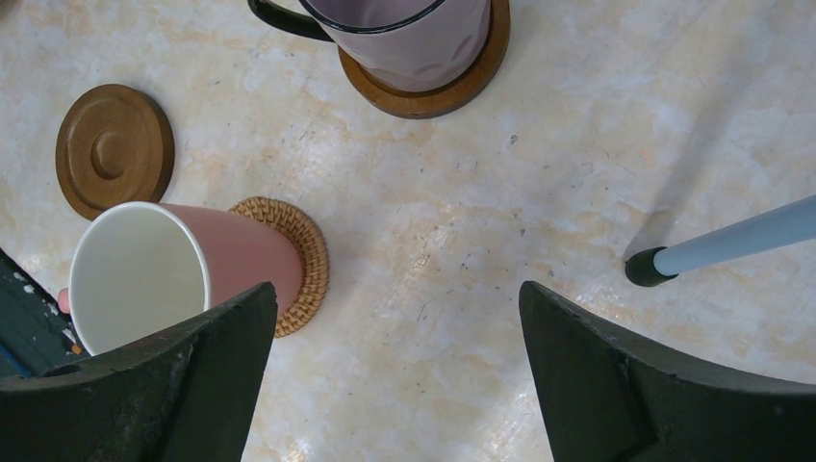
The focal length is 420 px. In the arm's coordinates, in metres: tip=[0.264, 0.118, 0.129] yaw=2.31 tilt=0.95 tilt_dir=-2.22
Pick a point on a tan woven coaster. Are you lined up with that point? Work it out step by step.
Tan woven coaster: pixel (273, 212)
Where the gripper would land if lowered vertically: (447, 276)
Error right in the picture ≈ -0.120 m
Error up in the picture ≈ 0.043 m
Picture right, in the arm's axes = (cos(yaw), sin(yaw)) = (cos(2.31), sin(2.31)) = (-0.674, 0.739)
Picture up, in the arm's axes = (-sin(yaw), cos(yaw)) = (-0.739, -0.674)
Move = error right · picture right + error up · picture up = -0.120 · (-0.674, 0.739) + 0.043 · (-0.739, -0.674) = (0.049, -0.118) m
Goal = tip + move = (0.264, 0.118) + (0.049, -0.118) = (0.313, 0.000) m
Distance to move = √(0.049² + (-0.118)²) = 0.128 m
Lined up (within 0.02 m)? 0.128 ≥ 0.02, so no
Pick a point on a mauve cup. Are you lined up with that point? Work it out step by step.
Mauve cup: pixel (168, 259)
Where the gripper would land if lowered vertically: (447, 276)
Error right in the picture ≈ -0.146 m
Error up in the picture ≈ 0.011 m
Picture right, in the arm's axes = (cos(yaw), sin(yaw)) = (cos(2.31), sin(2.31)) = (-0.674, 0.739)
Picture up, in the arm's axes = (-sin(yaw), cos(yaw)) = (-0.739, -0.674)
Move = error right · picture right + error up · picture up = -0.146 · (-0.674, 0.739) + 0.011 · (-0.739, -0.674) = (0.090, -0.115) m
Goal = tip + move = (0.264, 0.118) + (0.090, -0.115) = (0.354, 0.003) m
Distance to move = √(0.090² + (-0.115)²) = 0.146 m
Lined up (within 0.02 m)? 0.146 ≥ 0.02, so no
